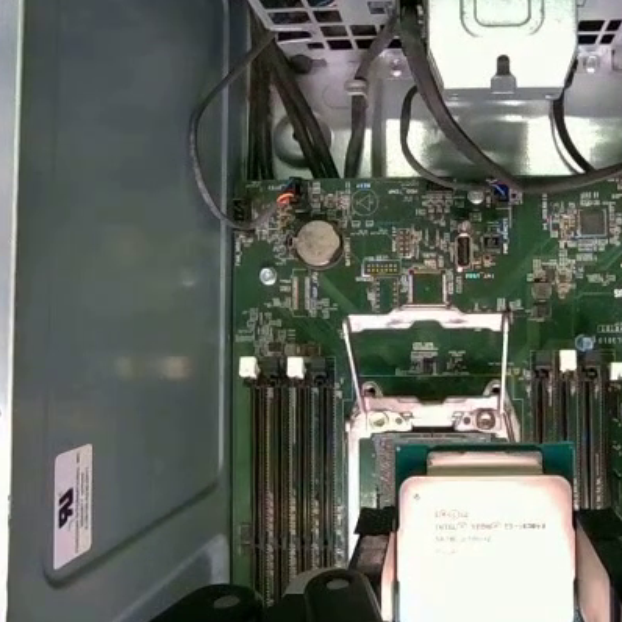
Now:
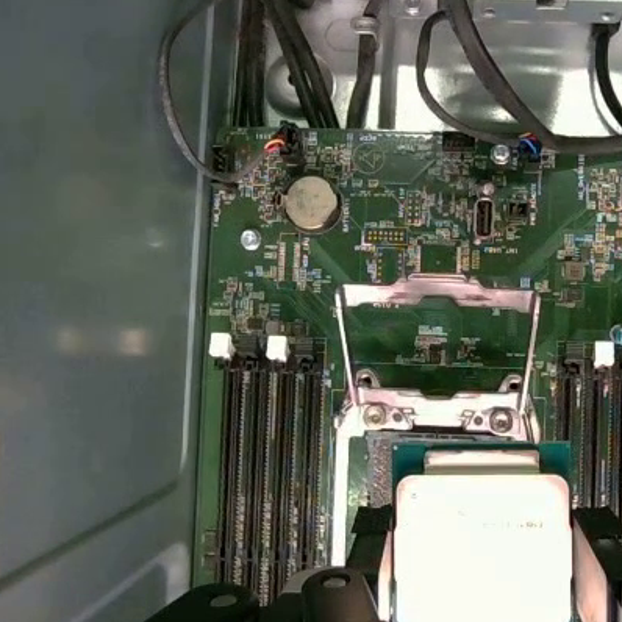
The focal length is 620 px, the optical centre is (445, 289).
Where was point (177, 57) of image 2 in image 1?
[202, 129]
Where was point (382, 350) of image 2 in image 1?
[383, 364]
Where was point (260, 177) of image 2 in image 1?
[273, 222]
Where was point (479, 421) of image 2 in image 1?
[467, 420]
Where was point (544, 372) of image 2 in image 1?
[521, 377]
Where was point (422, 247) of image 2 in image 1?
[413, 276]
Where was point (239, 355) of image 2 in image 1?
[264, 375]
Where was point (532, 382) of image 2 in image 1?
[509, 386]
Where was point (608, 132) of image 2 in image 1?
[568, 169]
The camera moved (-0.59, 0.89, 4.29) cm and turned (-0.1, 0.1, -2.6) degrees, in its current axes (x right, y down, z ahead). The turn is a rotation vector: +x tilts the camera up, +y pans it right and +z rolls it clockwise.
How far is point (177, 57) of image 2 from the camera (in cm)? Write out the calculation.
Same point in image 1: (202, 129)
Lens distortion: small
Without the rotation = (202, 129) rotated by (0.1, -0.1, 2.6) degrees = (208, 117)
Disparity in y = 117 - 57 = 60 px
Pixels from centre = 117 - 289 = -172 px
Depth = (focal length · move down - pixels from centre · move ahead) / disparity = (620 · 0.89 - (-172) · 4.29) / 60 = (551.8 - (-737.88)) / 60 = 1289.68 / 60 = 21.5 cm
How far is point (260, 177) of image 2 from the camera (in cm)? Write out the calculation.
Same point in image 1: (273, 222)
Lens distortion: small
Without the rotation = (273, 222) rotated by (0.1, -0.1, 2.6) degrees = (275, 213)
Disparity in y = 213 - 177 = 36 px
Pixels from centre = 213 - 289 = -76 px
Depth = (focal length · move down - pixels from centre · move ahead) / disparity = (620 · 0.89 - (-76) · 4.29) / 36 = (551.8 - (-326.04)) / 36 = 877.84 / 36 = 24.4 cm
